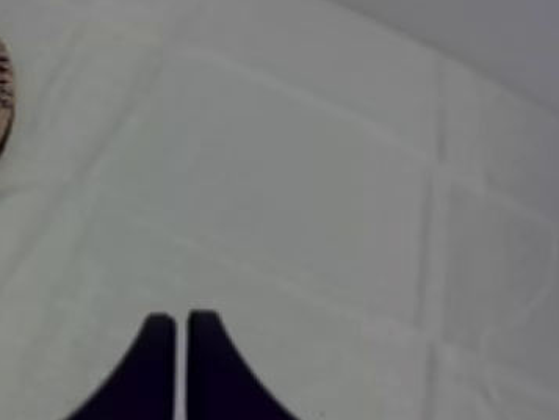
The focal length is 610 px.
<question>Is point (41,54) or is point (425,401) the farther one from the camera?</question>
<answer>Point (41,54), it's more distant.</answer>
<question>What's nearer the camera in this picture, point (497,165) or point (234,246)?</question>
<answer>Going with point (234,246).</answer>
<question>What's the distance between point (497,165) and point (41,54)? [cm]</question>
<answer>That's roughly 38.4 cm.</answer>
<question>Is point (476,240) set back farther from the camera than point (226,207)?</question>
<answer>Yes</answer>
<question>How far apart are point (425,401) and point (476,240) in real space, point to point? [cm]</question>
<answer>Close to 15.1 cm.</answer>
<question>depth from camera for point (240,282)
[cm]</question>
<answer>33.5 cm, roughly.</answer>
